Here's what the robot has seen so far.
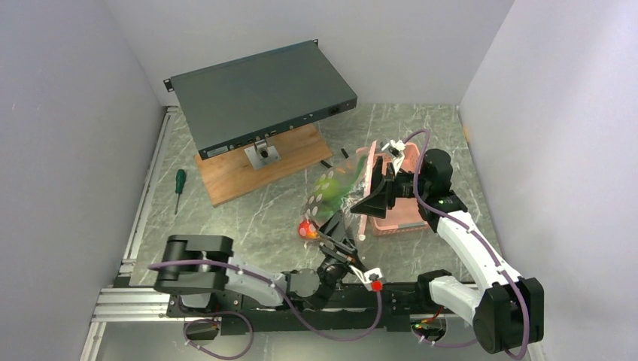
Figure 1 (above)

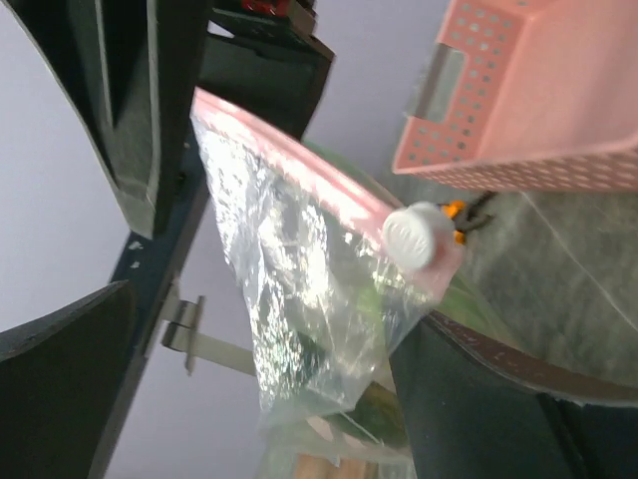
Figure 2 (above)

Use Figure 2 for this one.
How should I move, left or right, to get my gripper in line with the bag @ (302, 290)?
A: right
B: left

A

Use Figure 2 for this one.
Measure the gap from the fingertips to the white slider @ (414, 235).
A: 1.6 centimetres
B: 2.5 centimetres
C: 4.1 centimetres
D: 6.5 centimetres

D

